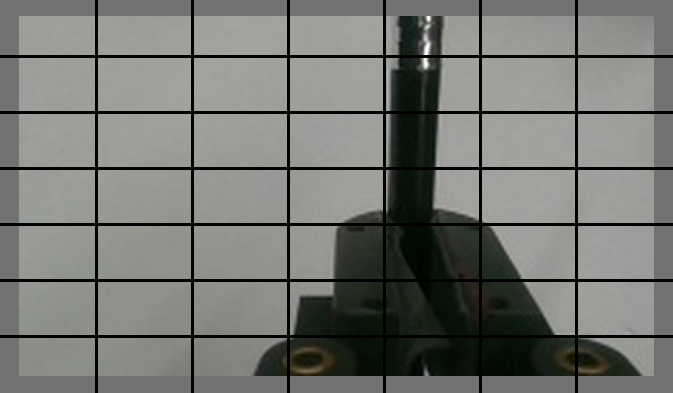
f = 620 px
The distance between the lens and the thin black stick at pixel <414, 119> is 8.1 centimeters.
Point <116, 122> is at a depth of 21.0 centimeters.
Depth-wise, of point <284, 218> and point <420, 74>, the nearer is point <420, 74>.
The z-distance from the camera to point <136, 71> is 22.3 centimeters.
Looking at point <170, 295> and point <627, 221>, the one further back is point <627, 221>.
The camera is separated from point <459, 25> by 25.7 centimeters.
